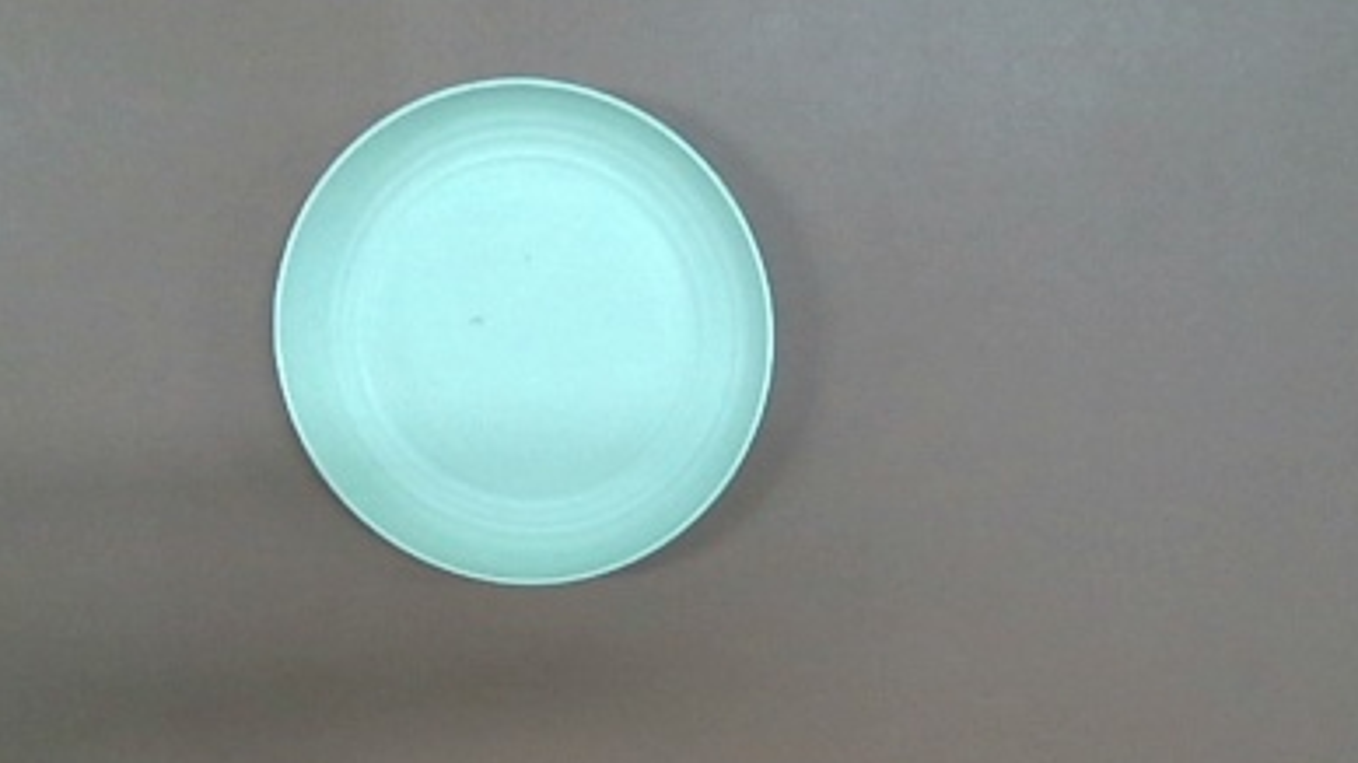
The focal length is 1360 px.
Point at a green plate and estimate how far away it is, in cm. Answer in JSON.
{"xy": [519, 288], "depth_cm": 61.9}
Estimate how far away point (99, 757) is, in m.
0.693
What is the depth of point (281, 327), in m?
0.608
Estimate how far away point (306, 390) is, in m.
0.619
